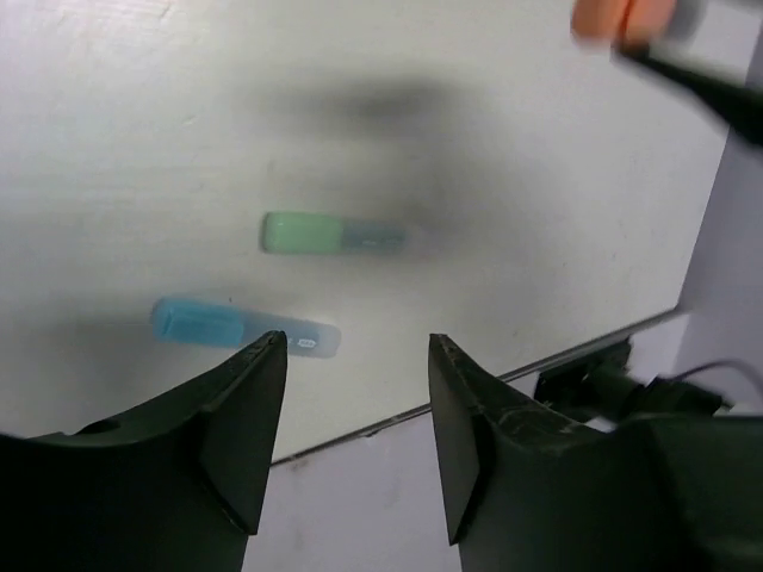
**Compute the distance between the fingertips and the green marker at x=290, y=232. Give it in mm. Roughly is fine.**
128mm

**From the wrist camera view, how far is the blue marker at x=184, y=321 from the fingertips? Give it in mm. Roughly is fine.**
132mm

